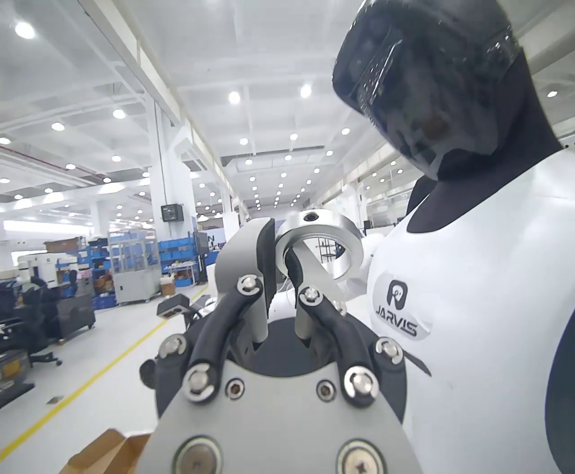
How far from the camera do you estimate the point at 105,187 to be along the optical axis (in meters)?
6.919

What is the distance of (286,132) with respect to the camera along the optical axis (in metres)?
6.763

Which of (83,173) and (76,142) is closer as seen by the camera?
(76,142)

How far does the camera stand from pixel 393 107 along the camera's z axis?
0.807 ft

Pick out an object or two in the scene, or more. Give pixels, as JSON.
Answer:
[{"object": "metal collar", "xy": [335, 225]}]

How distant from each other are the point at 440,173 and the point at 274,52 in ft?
18.450

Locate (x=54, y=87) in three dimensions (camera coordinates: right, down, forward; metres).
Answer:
(-4.722, -3.184, 3.966)

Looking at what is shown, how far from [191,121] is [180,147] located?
40.64 inches

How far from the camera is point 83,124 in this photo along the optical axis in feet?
16.770

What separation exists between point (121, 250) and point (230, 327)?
6.765 m

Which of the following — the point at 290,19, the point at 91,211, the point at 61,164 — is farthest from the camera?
the point at 91,211

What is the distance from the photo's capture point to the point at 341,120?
6.484 metres

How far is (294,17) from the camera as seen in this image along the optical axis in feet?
12.251

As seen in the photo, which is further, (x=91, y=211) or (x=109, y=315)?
(x=91, y=211)

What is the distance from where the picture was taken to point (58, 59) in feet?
11.525

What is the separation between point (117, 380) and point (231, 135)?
21.224 ft

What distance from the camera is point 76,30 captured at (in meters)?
3.157

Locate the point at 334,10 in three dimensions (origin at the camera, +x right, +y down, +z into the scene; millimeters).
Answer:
(1013, -4264, 3700)
